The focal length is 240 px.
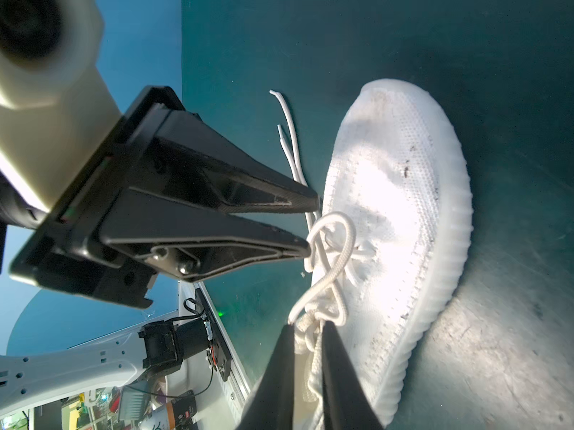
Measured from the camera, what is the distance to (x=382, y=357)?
0.150m

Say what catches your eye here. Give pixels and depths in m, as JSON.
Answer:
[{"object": "shoe", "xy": [397, 178], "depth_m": 0.126}]

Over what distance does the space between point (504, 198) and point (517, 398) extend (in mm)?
98

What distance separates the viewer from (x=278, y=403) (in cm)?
6.7

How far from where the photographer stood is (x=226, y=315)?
0.490 m

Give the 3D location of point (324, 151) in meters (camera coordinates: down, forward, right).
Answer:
(-0.053, 0.210, 0.034)

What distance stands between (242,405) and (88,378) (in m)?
0.245

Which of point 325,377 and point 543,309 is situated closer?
point 325,377

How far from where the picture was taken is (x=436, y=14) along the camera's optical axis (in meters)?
0.122

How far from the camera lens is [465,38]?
0.113m

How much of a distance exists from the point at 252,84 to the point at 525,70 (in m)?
0.265

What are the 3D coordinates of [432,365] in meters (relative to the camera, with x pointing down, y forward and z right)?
(0.091, 0.157, 0.096)

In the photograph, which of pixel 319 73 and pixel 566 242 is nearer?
pixel 566 242

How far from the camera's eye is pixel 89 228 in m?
0.108

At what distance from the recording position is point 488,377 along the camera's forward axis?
0.432 feet

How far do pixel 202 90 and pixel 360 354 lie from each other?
46.1cm

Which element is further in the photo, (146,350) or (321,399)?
(146,350)

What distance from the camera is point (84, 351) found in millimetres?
412
